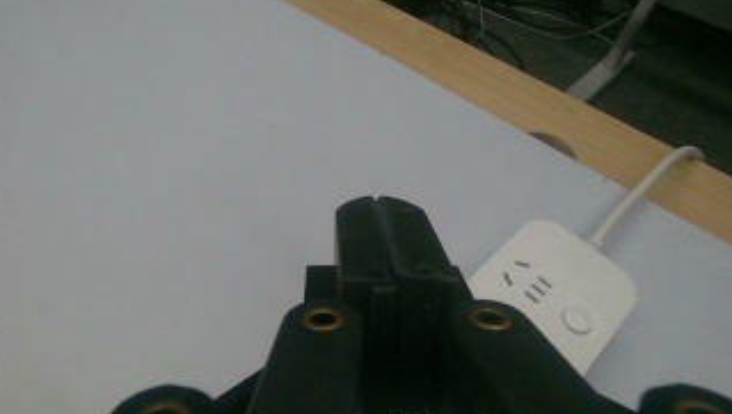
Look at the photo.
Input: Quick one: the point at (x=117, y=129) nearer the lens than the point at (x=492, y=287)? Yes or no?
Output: No.
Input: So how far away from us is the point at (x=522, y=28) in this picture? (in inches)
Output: 70.4 in.
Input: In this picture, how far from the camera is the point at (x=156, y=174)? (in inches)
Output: 12.1 in.
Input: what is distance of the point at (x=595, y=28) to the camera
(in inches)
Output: 72.7 in.
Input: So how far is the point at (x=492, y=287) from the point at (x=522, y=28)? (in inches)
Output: 68.5 in.
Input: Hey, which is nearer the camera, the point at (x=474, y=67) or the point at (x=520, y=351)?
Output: The point at (x=520, y=351).
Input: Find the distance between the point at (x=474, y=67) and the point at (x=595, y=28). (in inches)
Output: 64.8 in.
